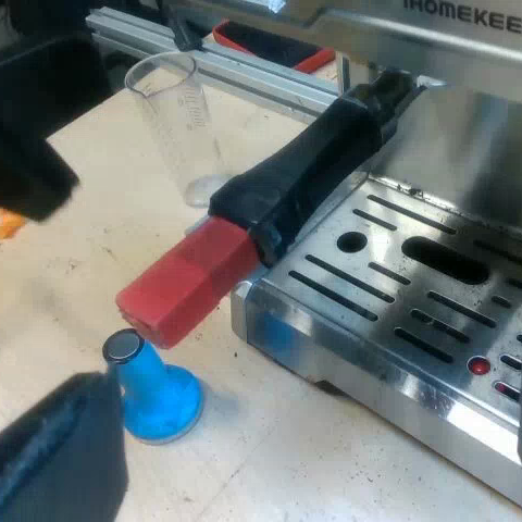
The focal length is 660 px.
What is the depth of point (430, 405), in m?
0.327
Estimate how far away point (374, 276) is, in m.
0.390
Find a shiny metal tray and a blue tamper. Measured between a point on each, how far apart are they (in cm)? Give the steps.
Shiny metal tray: pixel (406, 303), depth: about 37.2 cm
Blue tamper: pixel (162, 397), depth: about 39.4 cm
Gap across the image: about 15.2 cm
Depth gap = 39.4 - 37.2 = 2.2 cm
Distance = sqrt(gap across the image^2 + depth gap^2) = sqrt(15.2^2 + 2.2^2) = 15.4 cm
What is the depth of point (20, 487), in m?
0.075
